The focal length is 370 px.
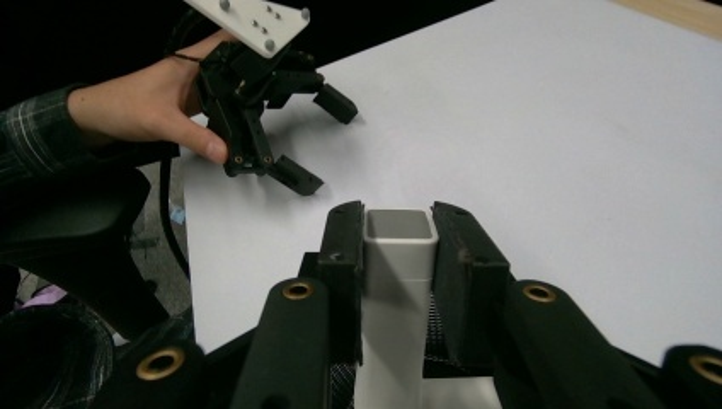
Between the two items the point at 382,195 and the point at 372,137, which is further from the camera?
the point at 372,137

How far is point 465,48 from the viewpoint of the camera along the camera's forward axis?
40.8 centimetres

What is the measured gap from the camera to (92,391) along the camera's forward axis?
257mm

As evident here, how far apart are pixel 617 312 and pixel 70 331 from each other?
37.0cm

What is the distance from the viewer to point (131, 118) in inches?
10.95

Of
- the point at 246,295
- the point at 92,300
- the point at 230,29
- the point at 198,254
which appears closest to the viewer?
the point at 230,29

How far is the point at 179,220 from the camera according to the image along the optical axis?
1.214 metres

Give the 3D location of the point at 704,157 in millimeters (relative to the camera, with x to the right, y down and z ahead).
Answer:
(244, -34, 260)

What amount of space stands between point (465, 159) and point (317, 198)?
126mm

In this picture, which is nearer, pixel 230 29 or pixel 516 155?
pixel 230 29

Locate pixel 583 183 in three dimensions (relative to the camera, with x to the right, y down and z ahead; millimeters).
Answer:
(162, -16, 266)

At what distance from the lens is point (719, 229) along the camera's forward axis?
0.225 meters

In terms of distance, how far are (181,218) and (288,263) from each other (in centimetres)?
108.7

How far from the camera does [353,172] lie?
1.049ft

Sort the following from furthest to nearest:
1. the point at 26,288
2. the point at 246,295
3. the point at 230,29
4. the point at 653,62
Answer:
the point at 26,288 > the point at 653,62 > the point at 246,295 > the point at 230,29

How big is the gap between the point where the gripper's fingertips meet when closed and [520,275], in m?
0.154

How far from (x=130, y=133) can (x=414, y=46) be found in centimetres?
31.1

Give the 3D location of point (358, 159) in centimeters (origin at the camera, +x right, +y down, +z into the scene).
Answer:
(-0.1, -4.1, 32.9)

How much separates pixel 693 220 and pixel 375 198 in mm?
209

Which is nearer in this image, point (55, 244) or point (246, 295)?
point (246, 295)

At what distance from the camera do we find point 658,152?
27.0 cm

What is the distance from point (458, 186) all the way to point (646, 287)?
131 millimetres

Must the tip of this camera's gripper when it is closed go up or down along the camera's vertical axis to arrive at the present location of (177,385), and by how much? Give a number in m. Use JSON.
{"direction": "down", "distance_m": 0.018}

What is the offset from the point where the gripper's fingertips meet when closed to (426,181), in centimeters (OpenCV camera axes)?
(4.5, -2.8, 18.4)

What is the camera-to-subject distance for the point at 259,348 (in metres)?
0.057

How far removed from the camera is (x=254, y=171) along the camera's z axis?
28.3 cm

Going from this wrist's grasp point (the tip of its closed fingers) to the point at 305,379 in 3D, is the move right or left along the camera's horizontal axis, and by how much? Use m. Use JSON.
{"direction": "left", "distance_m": 0.017}
